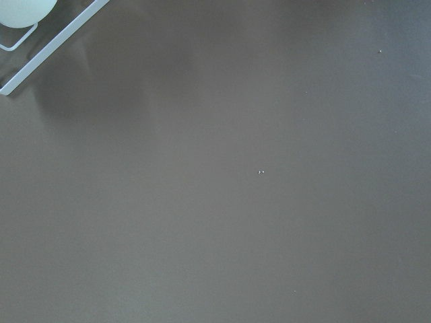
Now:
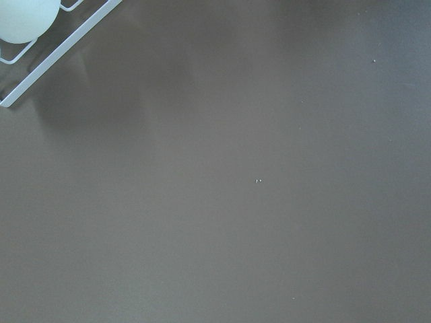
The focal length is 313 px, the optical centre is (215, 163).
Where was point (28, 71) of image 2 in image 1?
[28, 59]
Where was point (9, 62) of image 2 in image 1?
[9, 49]
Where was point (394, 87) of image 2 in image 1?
[400, 78]
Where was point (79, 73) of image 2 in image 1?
[79, 61]
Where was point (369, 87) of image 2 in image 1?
[374, 77]
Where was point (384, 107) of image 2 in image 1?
[390, 98]
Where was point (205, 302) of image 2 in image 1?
[206, 294]
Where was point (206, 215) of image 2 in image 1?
[208, 207]
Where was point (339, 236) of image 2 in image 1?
[342, 229]
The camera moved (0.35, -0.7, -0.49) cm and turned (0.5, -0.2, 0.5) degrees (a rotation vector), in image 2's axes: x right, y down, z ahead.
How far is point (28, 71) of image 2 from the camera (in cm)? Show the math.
Match in image 1: (28, 59)
Lens distortion: small
Without the rotation = (28, 59) rotated by (-0.5, 0.2, -0.5) degrees = (29, 64)
Shift in y = 64 - 71 = -7 px, too small to triangulate
Depth ≈ 35.6 cm
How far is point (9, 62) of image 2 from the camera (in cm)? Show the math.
Match in image 1: (9, 49)
Lens distortion: small
Without the rotation = (9, 49) rotated by (-0.5, 0.2, -0.5) degrees = (10, 54)
Shift in y = 54 - 62 = -8 px, too small to triangulate
Depth ≈ 34.4 cm
